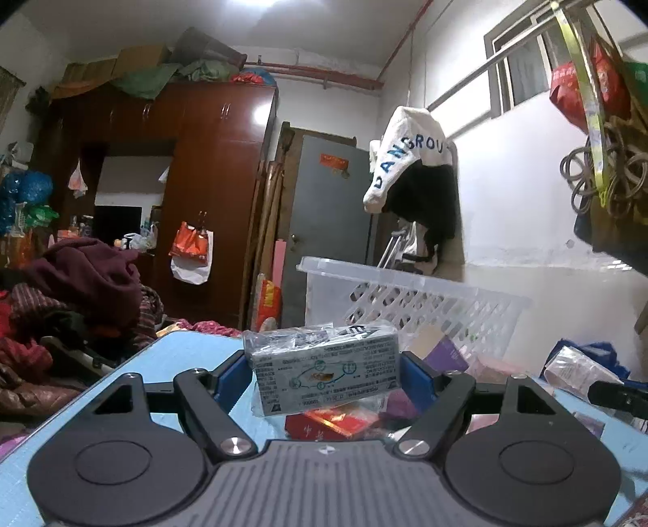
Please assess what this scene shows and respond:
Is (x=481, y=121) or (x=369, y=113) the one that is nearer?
(x=481, y=121)

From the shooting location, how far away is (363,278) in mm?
271

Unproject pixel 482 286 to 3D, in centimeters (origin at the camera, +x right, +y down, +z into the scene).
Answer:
(65.3, -0.2, 111.8)

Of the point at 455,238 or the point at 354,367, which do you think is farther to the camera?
the point at 455,238

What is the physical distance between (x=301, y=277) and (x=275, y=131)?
1.498 metres

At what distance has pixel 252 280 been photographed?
8.385 feet

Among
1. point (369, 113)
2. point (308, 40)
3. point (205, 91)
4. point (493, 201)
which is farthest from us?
point (369, 113)

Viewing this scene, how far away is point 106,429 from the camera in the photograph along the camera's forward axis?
2.13 inches

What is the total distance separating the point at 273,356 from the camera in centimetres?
12.1

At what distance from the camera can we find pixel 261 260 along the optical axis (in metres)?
2.618

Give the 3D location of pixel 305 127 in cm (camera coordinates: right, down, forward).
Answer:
(-18.3, -163.6, 277.4)

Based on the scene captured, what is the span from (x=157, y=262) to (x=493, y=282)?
7.647 feet

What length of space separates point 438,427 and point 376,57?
134.12 inches

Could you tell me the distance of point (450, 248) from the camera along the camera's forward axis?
1.388 m

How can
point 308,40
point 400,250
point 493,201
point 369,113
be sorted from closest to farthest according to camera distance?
point 493,201 < point 400,250 < point 308,40 < point 369,113

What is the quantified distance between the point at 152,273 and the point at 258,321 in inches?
39.23

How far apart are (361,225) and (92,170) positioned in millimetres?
2881

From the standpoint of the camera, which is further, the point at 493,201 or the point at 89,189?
the point at 89,189

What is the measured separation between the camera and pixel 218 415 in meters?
0.073

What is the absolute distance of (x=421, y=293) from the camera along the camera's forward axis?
28.2 cm

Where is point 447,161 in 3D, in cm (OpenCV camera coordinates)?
(64.3, -65.3, 137.7)

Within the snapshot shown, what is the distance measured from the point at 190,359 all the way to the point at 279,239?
249.1cm

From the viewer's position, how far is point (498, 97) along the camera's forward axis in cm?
103.1
